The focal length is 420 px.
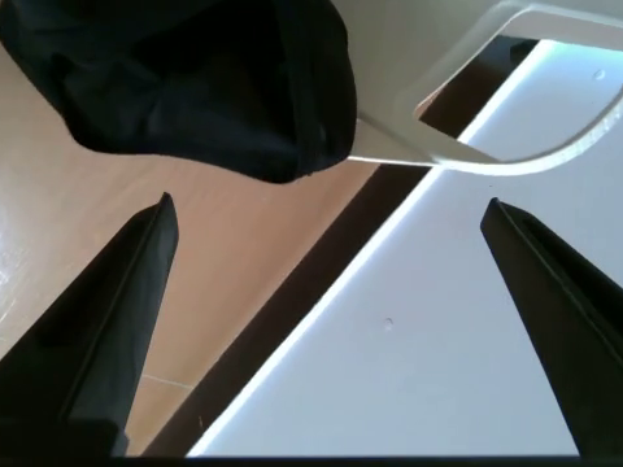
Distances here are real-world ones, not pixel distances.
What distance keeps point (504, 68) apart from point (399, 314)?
39.1 centimetres

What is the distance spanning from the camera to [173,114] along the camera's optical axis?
226 mm

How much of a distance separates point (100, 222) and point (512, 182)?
1.762ft

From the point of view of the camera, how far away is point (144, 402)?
734 mm

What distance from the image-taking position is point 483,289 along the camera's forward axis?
0.503m

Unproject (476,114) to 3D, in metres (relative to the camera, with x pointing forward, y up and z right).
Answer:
(0.622, 0.174, 0.243)

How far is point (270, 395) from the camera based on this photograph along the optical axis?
66.4 cm

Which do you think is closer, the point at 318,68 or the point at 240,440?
the point at 318,68

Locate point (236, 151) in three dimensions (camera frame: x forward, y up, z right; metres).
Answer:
(0.238, 0.046, -0.042)

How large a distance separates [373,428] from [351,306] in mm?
171

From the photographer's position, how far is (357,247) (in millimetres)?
663

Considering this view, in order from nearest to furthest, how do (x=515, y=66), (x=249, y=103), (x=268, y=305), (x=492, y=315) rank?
(x=249, y=103), (x=492, y=315), (x=515, y=66), (x=268, y=305)

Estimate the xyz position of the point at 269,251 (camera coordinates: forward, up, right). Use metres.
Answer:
(0.690, -0.029, -0.068)

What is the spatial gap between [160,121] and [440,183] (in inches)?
18.34

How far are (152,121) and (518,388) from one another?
42.3 centimetres

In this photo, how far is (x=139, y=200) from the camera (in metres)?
0.559

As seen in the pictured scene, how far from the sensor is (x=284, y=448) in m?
0.600

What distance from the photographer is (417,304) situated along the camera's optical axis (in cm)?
55.3

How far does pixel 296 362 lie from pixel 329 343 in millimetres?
69

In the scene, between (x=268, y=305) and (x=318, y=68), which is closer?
(x=318, y=68)

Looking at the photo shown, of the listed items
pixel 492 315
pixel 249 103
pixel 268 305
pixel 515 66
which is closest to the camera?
pixel 249 103

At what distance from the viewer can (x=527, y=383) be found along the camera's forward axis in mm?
429

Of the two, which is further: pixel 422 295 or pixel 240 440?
pixel 240 440
